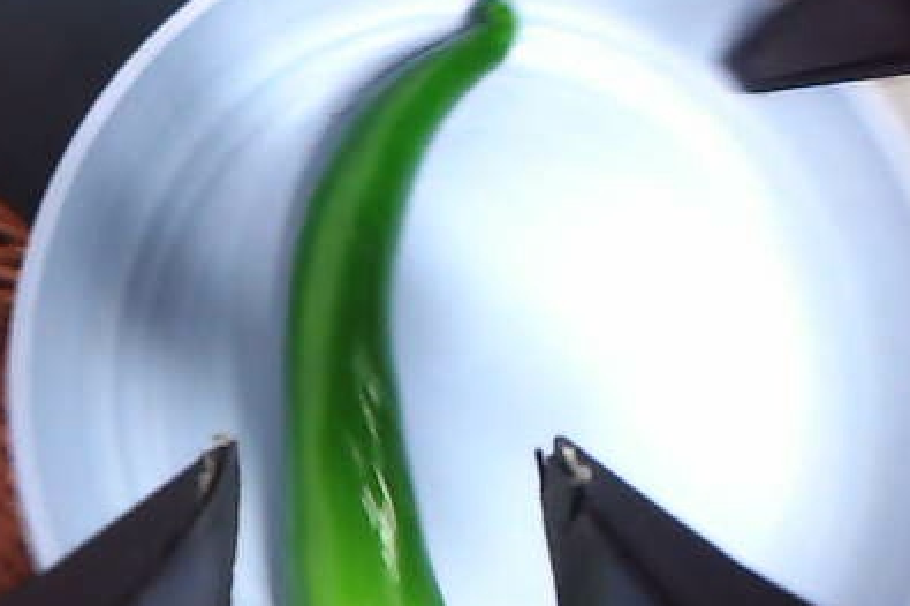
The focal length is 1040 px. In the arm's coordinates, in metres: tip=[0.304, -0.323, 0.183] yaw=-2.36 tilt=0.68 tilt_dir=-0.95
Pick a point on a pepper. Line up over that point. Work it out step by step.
Pepper: at (367, 448)
Spot straight below the gripper: (344, 522)
Offset right in the image ≈ 0.004 m
Offset up in the image ≈ 0.014 m
Image right, in the arm's axes = (cos(yaw), sin(yaw)) = (cos(-2.36), sin(-2.36)) = (-0.710, -0.704)
Image up, in the arm's axes = (-sin(yaw), cos(yaw)) = (0.704, -0.710)
Move = offset right × image right + offset up × image up = 0.004 × (-0.710, -0.704) + 0.014 × (0.704, -0.710) = (0.007, -0.013) m
Goal = tip + move = (0.304, -0.323) + (0.007, -0.013) = (0.311, -0.336) m
Distance to move = √(0.007² + (-0.013)²) = 0.015 m
Lined up already (within 0.02 m)? 0.015 < 0.02, so yes
